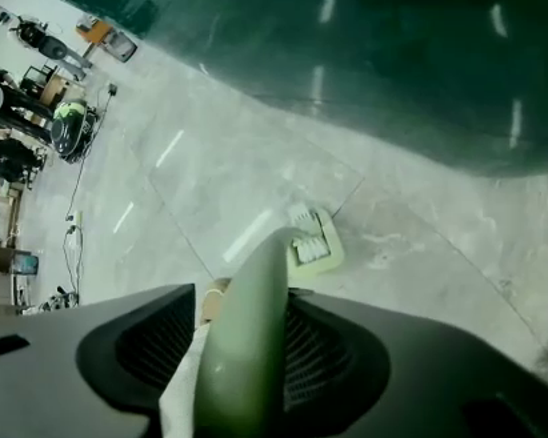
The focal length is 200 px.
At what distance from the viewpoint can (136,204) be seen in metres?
0.632

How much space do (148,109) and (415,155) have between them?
996mm

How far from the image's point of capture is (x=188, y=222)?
20.95 inches

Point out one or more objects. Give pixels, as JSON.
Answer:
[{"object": "bathtub", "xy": [406, 11]}, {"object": "handle", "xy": [243, 344]}]

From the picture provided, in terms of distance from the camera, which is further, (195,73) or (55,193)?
(55,193)

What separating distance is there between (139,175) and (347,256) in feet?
2.449

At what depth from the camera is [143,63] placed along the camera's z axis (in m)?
0.871

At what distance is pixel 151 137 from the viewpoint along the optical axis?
0.668m

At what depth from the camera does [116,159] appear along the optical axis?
2.458 feet

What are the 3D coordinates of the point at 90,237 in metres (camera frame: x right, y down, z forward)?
(-0.882, 0.124, 0.738)

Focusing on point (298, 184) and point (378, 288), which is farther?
point (298, 184)

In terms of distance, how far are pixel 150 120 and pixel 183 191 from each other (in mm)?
450

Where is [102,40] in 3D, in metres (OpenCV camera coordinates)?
(-2.166, -2.332, 1.389)

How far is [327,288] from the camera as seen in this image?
39.7 centimetres

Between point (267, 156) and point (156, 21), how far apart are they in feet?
1.201

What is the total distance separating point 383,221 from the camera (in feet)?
1.240

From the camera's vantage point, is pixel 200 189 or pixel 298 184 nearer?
pixel 298 184

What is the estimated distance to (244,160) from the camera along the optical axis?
0.496 meters
